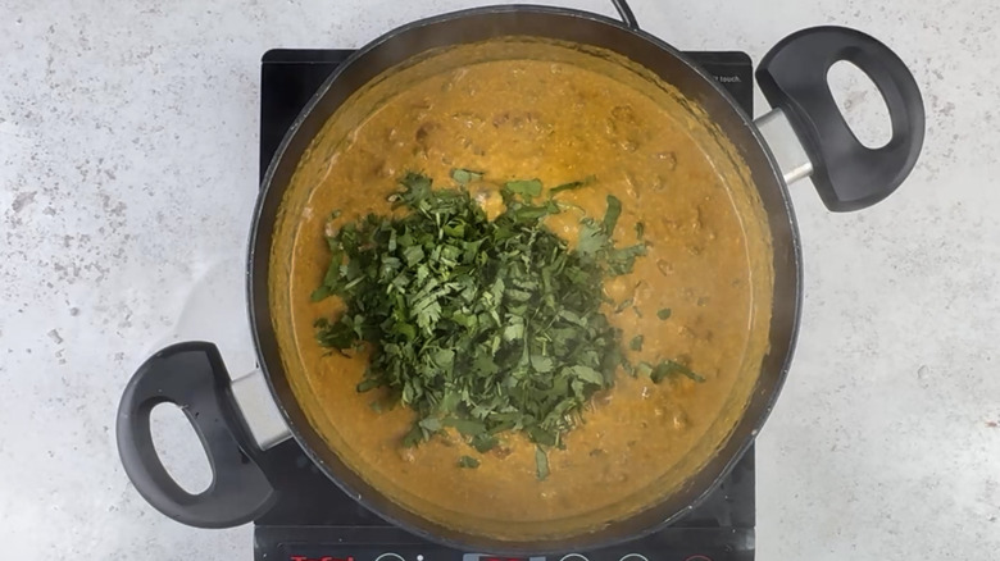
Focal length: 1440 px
Depth to the point at x=571, y=350, please. Tell me briefly.
Answer:
76.4 centimeters or so.
Not the pixel distance, the real one: how far is the black pot handle seen at x=212, y=427 from the point at x=571, y=350? Tell me briefly.
Answer:
Looks like 19.2 centimeters.
Tell me the distance between the camera and the pot interior. Answer in a sentence.
Answer:
It's 78.3 centimeters away.
Estimate the camera's range to the black pot handle seen at x=212, y=427. Tell me briefly.
Answer:
Approximately 74.4 centimeters.
i need the depth for the point at x=219, y=81
Tell me briefly.
Answer:
Close to 84.7 centimeters.
How far off is the point at x=281, y=60 from whoever took this picture? Tell me briefly.
Answer:
83.1 centimeters, roughly.
How far does the point at x=995, y=55 lie from the point of view of this shot? Tell me briefly.
Answer:
Roughly 86.3 centimeters.
